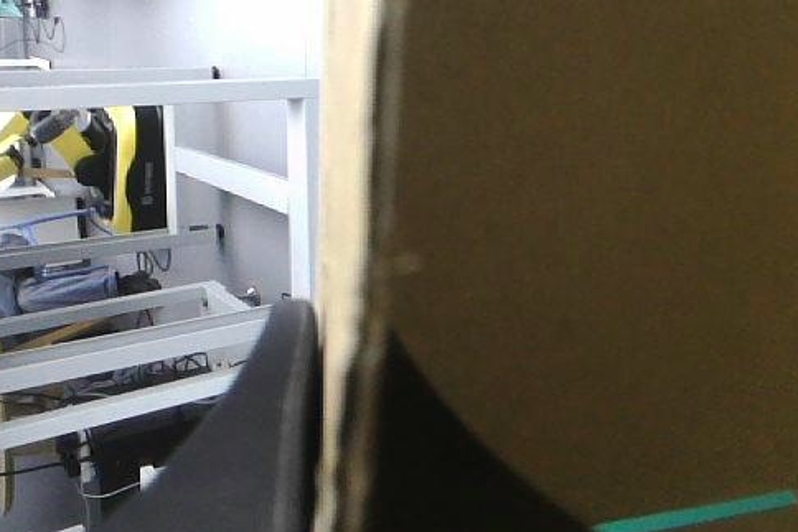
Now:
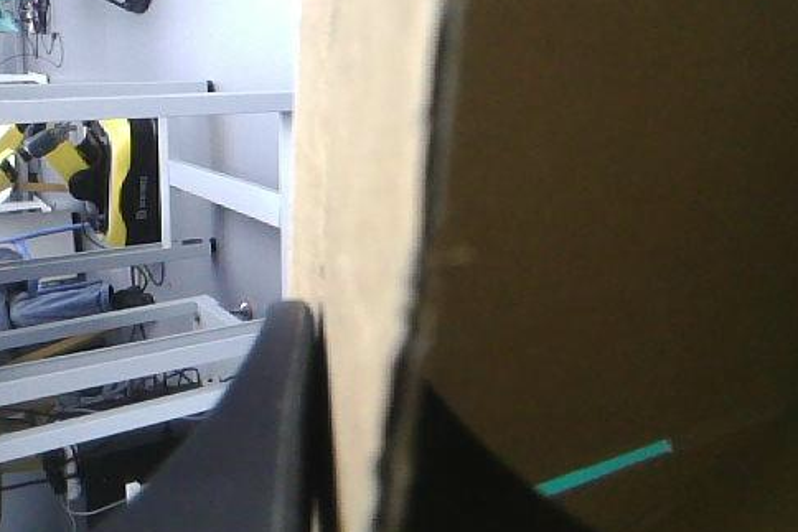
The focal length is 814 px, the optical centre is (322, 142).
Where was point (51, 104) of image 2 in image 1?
[61, 91]
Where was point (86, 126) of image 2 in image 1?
[91, 112]
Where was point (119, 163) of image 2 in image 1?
[124, 150]
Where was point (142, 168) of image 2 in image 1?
[148, 155]
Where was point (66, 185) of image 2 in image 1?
[71, 171]
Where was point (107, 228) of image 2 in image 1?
[113, 213]
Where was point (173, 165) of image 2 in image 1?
[180, 152]
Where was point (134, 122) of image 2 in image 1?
[139, 109]
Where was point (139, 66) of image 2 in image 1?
[142, 51]
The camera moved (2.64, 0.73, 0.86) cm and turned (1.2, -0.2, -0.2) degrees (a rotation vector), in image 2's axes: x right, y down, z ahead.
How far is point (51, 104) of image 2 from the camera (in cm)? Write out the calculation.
In image 1: (61, 91)
Lens distortion: small
With the camera's turn undone = (61, 91) rotated by (-1.2, 0.2, 0.2) degrees = (65, 107)
Shift in x = 65 − 51 = 14 px
Pixels from centre = 65 − 322 = -257 px
Depth = (focal length × move right − pixels from centre × move ahead) ÷ shift = (814 × 2.64 − (-257) × 0.86) ÷ 14 = (2148.96 − (-221.02)) ÷ 14 = 2369.98 ÷ 14 = 169.3 cm
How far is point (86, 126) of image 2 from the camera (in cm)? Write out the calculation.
In image 1: (91, 112)
Lens distortion: small
With the camera's turn undone = (91, 112) rotated by (-1.2, 0.2, 0.2) degrees = (94, 128)
Shift in x = 94 − 86 = 8 px, too small to triangulate
Depth by eye ≈ 335.7 cm
